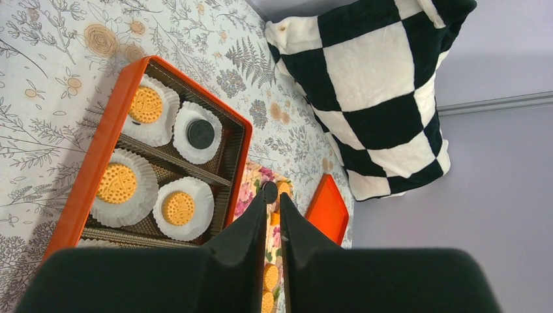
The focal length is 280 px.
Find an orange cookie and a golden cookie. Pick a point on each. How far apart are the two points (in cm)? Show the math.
Orange cookie: at (179, 207), depth ≈ 40.0 cm
Golden cookie: at (118, 182), depth ≈ 33.2 cm
Gap in the image plane ≈ 6.4 cm
Depth gap = 40.0 - 33.2 = 6.8 cm
Straight-line distance = √(gap in the image plane² + depth gap²) = √(6.4² + 6.8²) = 9.3 cm
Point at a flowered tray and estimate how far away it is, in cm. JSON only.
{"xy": [258, 174], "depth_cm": 56.1}
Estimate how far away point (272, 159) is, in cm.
61.0
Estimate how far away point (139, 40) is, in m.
0.379
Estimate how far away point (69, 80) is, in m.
0.311
